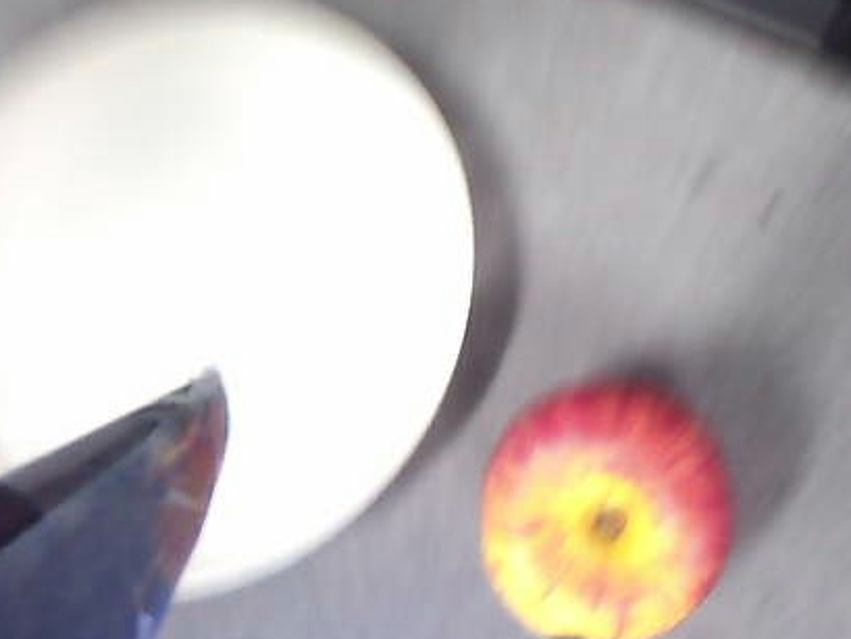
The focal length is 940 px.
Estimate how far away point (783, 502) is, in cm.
29.6
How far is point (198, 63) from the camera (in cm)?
34.3
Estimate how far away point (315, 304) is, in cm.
32.9
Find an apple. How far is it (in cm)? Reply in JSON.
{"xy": [608, 521], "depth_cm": 24.1}
